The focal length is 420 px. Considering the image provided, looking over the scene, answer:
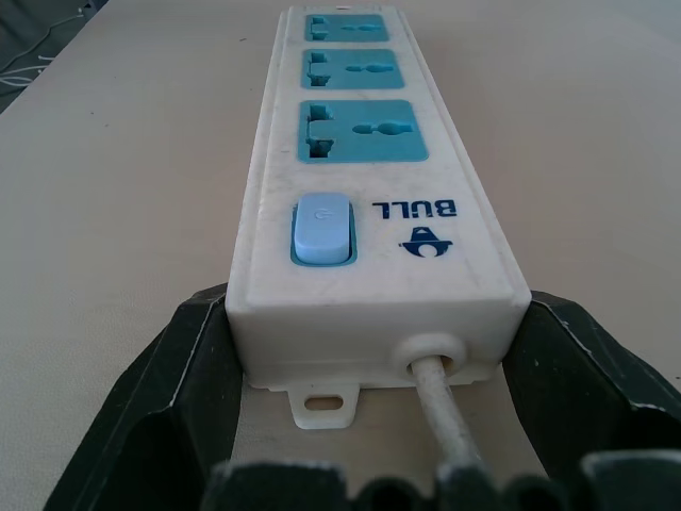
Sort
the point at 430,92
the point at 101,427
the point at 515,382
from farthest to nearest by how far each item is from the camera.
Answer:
1. the point at 430,92
2. the point at 515,382
3. the point at 101,427

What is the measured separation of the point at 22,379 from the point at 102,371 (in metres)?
0.02

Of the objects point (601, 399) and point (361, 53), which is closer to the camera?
point (601, 399)

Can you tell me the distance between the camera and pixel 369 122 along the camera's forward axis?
0.12 metres

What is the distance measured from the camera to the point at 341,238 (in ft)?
0.26

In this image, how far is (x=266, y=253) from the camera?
0.267 feet

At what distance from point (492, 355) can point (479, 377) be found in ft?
0.03

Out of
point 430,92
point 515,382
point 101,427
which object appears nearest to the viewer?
point 101,427

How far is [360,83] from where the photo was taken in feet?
0.43

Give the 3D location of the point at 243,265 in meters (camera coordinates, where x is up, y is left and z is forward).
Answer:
(-0.002, 0.018, 0.080)

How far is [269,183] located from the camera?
0.317 feet

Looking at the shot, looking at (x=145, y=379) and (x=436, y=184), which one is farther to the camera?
(x=436, y=184)

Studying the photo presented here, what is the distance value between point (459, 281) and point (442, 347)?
13 mm

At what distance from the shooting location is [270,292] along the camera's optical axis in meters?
0.07

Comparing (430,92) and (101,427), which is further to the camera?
(430,92)

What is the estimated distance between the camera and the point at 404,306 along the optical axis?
2.91 inches

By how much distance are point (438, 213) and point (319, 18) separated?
0.430 feet

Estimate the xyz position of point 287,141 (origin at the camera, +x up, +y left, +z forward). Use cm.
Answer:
(3.0, 1.2, 10.9)

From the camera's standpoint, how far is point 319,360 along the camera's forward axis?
3.33 inches

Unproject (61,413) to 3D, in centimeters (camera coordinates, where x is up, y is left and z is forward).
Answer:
(-3.9, 6.8, 10.2)

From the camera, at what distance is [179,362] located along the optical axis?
0.206ft

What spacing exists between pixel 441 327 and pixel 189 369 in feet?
0.14
